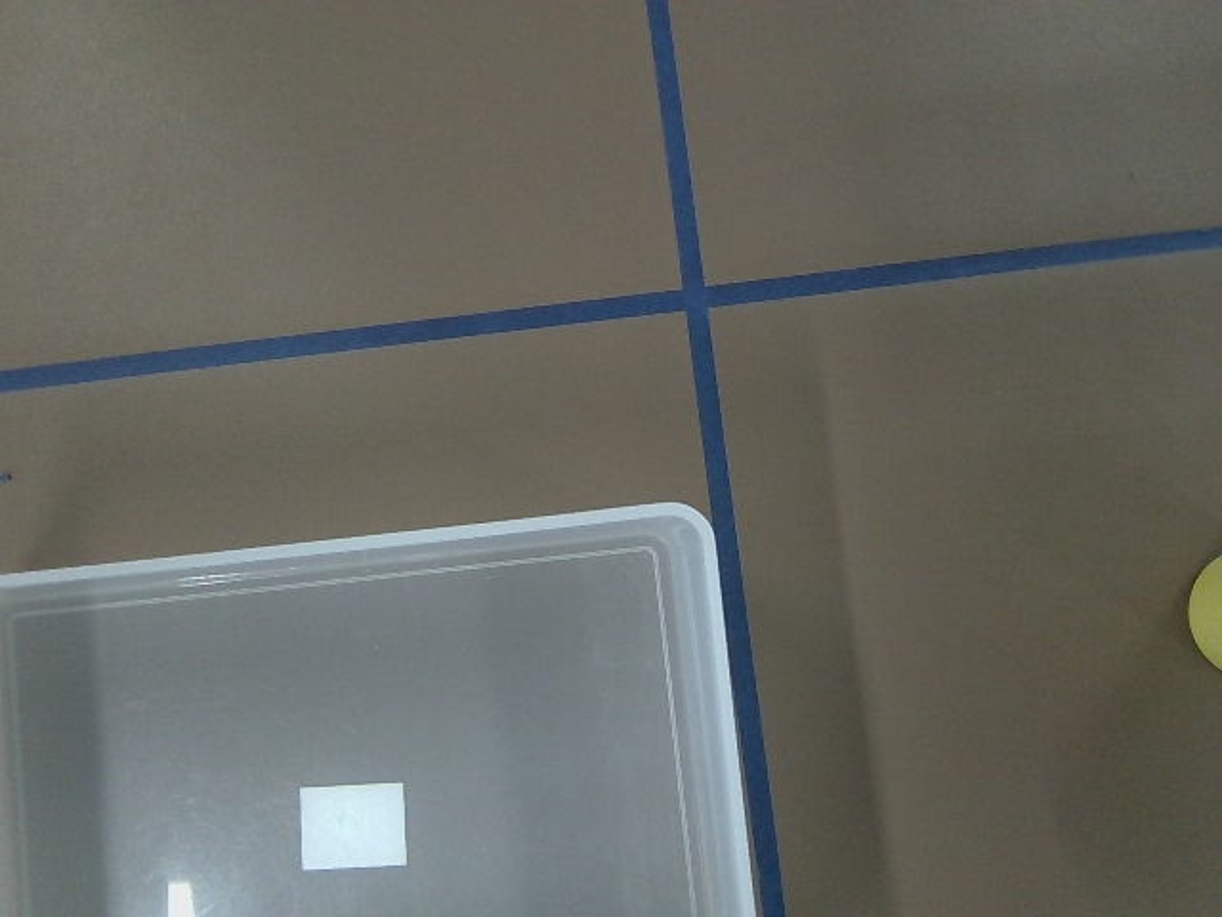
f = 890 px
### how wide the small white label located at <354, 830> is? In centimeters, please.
About 4.4 cm.

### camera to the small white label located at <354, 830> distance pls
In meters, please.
About 0.382 m.

